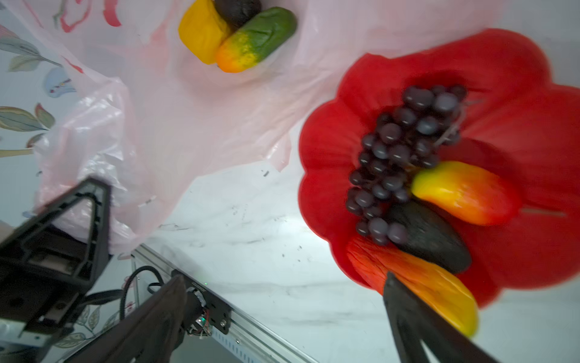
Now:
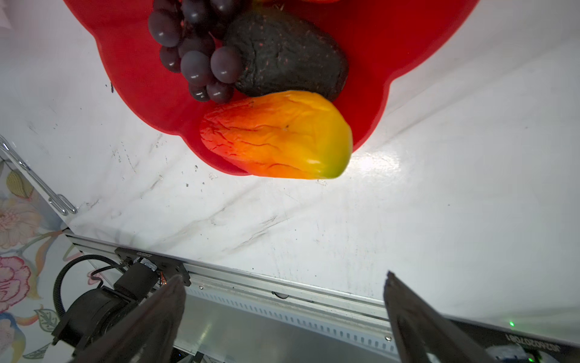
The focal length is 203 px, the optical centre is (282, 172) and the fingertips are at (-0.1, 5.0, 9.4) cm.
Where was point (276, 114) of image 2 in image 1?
[430, 280]
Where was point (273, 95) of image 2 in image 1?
[424, 263]
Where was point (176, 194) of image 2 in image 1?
[267, 256]
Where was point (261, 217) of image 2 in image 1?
[337, 308]
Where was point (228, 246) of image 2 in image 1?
[290, 317]
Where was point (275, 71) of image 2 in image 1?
[424, 246]
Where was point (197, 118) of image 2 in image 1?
[343, 236]
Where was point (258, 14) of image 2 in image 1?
[424, 214]
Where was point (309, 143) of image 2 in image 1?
[457, 313]
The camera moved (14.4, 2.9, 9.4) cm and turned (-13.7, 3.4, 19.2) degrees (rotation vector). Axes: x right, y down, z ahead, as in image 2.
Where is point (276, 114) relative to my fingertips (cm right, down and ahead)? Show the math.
Match in image 1: (430, 280)
Lens distortion: small
Corrected for the turn = (430, 280) rotated by (13.7, -3.4, -19.2) degrees = (421, 176)
Parallax in x = 421 - 276 = 145 px
Pixels from centre = 421 - 282 = 139 px
Depth = (focal length · move right - pixels from centre · move ahead) / parallax = (203 · 14.4 - 139 · 9.4) / 145 = (2923.2 - 1306.6) / 145 = 1616.6 / 145 = 11.1 cm
Right of the camera ≈ -0.3 cm
Down from the camera ≈ -2.9 cm
From the fingertips = (right, down, depth) - fingertips = (-0.3, -2.9, 11.1) - (-0.1, 5.0, 9.4) = (-0.2, -7.9, 1.7) cm
If I closed now, would that point be between the fingertips? no
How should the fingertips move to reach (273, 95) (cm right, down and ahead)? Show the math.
Match in image 1: (424, 263)
Lens distortion: small
Corrected for the turn = (424, 263) rotated by (13.7, -3.4, -19.2) degrees = (413, 164)
Parallax in x = 413 - 273 = 140 px
Pixels from centre = 413 - 282 = 131 px
Depth = (focal length · move right - pixels from centre · move ahead) / parallax = (203 · 14.4 - 131 · 9.4) / 140 = (2923.2 - 1231.4) / 140 = 1691.8 / 140 = 12.1 cm
Right of the camera ≈ -0.5 cm
Down from the camera ≈ -4.2 cm
From the fingertips = (right, down, depth) - fingertips = (-0.5, -4.2, 12.1) - (-0.1, 5.0, 9.4) = (-0.4, -9.2, 2.7) cm
If I closed now, would that point be between the fingertips? no
